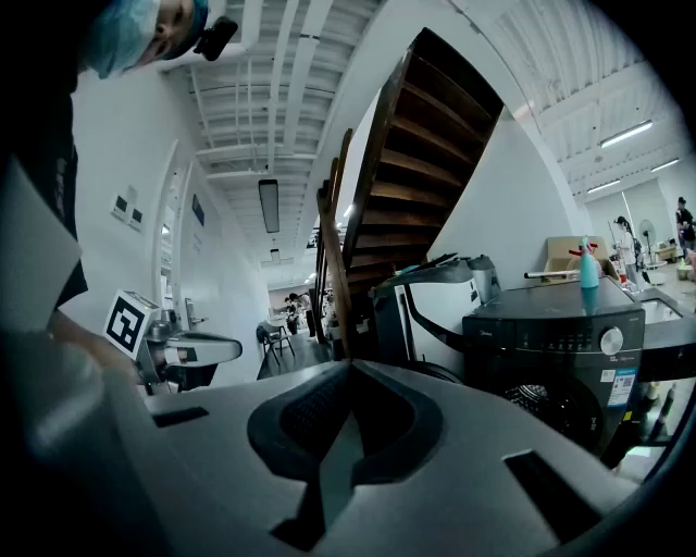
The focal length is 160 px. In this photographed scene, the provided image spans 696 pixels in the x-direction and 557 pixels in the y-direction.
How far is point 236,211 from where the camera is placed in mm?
2120

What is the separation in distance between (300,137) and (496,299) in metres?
2.005

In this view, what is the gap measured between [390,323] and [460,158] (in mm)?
1744

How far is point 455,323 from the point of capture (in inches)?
30.07

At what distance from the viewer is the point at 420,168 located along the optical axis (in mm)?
1229

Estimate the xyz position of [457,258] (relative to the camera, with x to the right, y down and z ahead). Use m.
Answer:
(0.669, -0.140, 0.916)

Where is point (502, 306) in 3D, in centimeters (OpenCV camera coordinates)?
(61.0, 10.2, 51.2)

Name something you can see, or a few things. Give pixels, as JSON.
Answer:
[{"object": "wooden staircase", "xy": [419, 132]}]

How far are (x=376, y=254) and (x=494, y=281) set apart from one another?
130.6 centimetres

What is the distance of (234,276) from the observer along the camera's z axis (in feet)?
6.308

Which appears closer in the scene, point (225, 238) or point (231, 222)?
point (225, 238)

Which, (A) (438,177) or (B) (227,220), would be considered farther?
(B) (227,220)

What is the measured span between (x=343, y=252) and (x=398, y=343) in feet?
3.751

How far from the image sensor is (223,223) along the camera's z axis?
1.688m

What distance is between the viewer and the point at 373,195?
4.151ft

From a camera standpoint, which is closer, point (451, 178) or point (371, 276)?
point (451, 178)

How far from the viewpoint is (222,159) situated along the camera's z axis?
3.380ft

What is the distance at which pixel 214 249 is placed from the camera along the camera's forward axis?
55.45 inches
